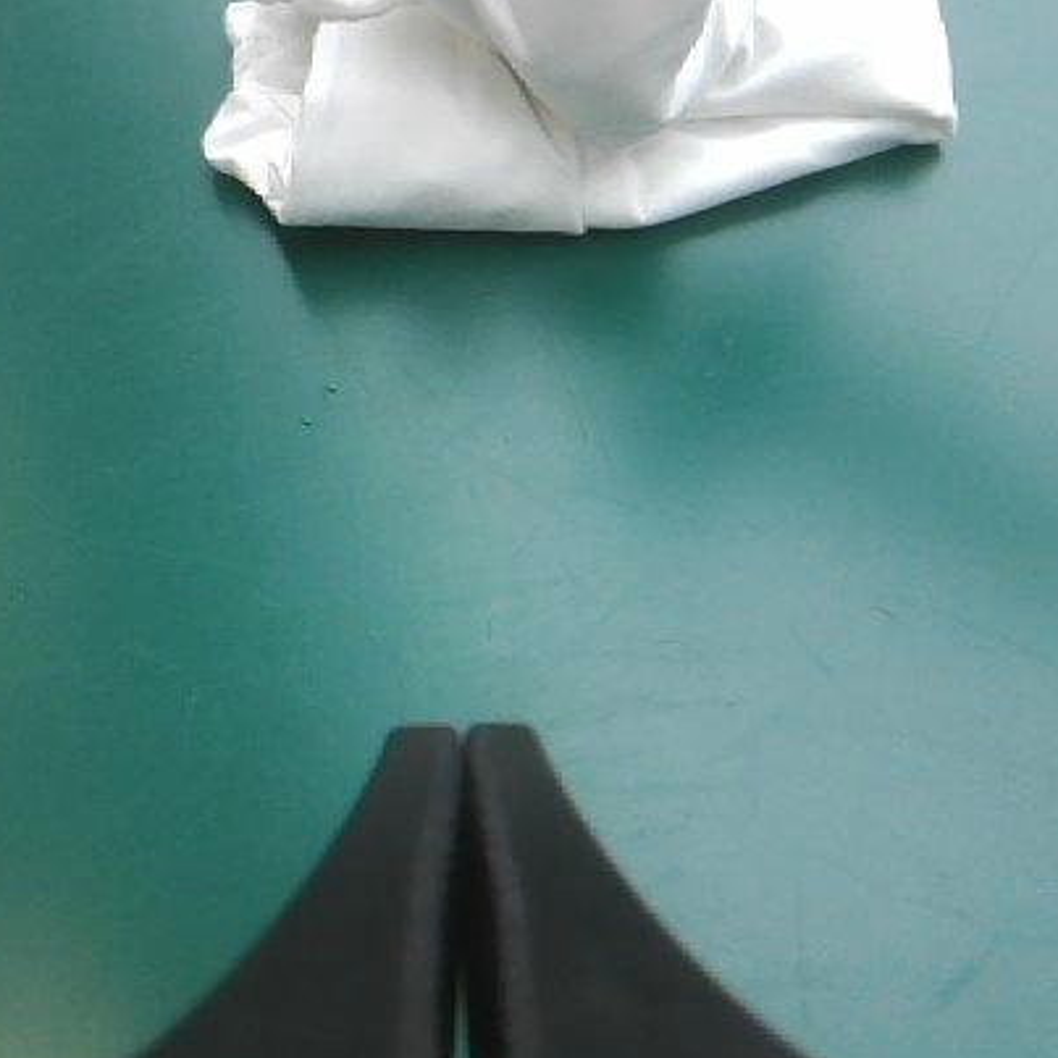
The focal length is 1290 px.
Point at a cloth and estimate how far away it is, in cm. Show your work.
Position in the image: (450, 69)
Endpoints: (234, 72), (949, 72)
Size in pixels = 949 - 234 = 715 px
Real size: about 23.4 cm
Depth = focal length * real size / size in pixels = 1290 * 23.4 / 715 = 42.2 cm
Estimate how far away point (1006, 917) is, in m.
0.331
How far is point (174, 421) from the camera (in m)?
0.402
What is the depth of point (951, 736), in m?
0.349
